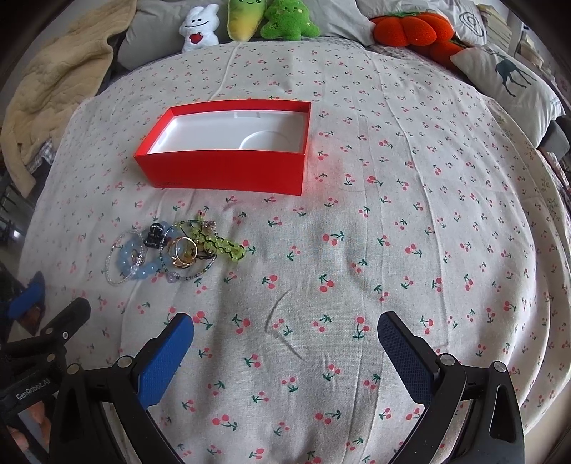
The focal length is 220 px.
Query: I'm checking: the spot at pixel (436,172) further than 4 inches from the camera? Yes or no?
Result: yes
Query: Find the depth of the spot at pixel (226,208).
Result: 8.2 inches
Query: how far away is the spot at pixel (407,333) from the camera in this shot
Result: 3.1 inches
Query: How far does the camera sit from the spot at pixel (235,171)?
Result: 7.5 inches
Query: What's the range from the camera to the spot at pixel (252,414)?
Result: 5.1 inches
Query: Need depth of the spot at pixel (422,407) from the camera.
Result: 4.8 inches
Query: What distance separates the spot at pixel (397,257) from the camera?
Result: 7.1 inches
